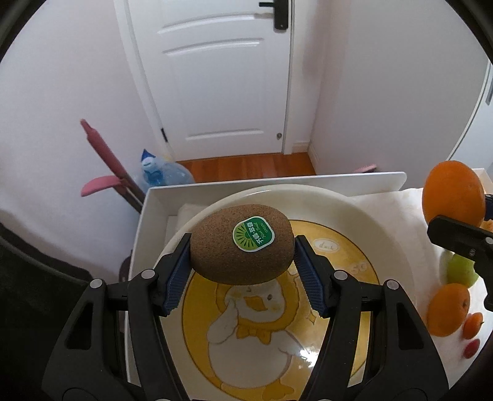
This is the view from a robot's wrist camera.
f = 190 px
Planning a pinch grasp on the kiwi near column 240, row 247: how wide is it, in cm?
5.3
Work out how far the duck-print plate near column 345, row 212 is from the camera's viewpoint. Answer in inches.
5.5
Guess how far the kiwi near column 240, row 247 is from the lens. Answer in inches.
3.2
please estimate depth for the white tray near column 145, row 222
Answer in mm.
131
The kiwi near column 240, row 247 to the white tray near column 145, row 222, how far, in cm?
9.0
